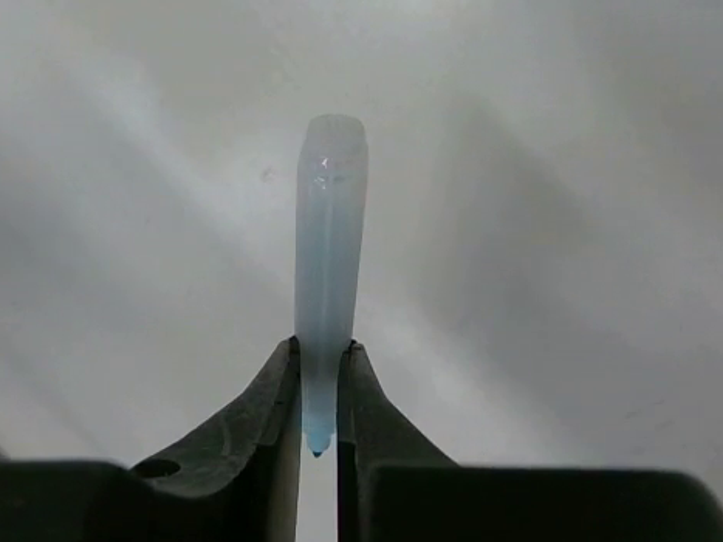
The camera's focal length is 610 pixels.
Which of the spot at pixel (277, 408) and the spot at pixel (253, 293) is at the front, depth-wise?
the spot at pixel (277, 408)
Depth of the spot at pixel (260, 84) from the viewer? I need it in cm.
24 centimeters
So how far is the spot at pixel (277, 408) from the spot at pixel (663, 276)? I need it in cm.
18 centimeters
